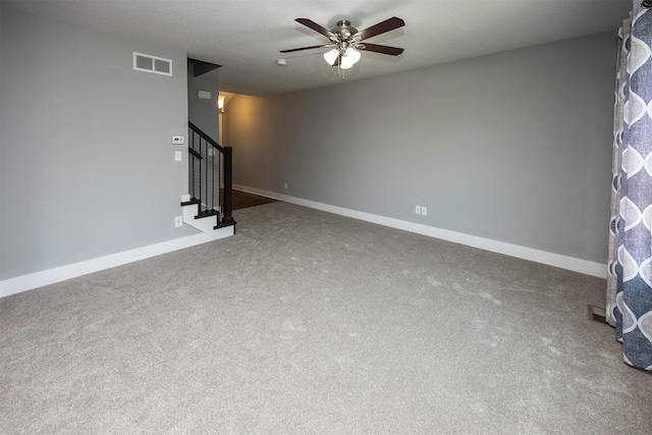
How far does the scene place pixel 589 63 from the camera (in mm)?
3443

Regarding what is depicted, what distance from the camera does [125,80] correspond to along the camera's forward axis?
11.8 ft

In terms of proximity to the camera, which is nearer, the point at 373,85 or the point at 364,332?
the point at 364,332

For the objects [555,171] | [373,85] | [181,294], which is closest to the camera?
[181,294]

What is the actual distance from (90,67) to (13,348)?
2.72 m

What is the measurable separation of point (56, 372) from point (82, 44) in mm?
3108

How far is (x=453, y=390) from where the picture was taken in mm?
1826

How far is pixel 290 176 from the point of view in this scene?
24.3 feet

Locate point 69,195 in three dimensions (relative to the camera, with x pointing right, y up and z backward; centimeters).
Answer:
(-262, 23, -331)

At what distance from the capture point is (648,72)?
195 centimetres

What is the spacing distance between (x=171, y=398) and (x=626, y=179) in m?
3.09

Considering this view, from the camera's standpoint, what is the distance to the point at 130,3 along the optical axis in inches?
109

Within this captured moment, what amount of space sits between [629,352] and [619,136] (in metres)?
1.54

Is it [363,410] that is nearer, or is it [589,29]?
[363,410]

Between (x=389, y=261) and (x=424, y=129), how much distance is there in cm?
224

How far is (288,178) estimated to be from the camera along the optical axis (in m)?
7.46

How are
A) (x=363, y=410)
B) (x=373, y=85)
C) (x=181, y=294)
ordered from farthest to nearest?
1. (x=373, y=85)
2. (x=181, y=294)
3. (x=363, y=410)

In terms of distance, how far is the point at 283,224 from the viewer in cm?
558

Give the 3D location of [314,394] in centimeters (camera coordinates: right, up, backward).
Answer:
(-6, -98, -178)

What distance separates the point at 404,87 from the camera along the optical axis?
5.07m

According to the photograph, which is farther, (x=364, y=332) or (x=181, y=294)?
(x=181, y=294)

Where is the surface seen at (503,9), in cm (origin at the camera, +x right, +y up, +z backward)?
(154, 180, -281)

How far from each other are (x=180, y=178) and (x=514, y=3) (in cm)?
399
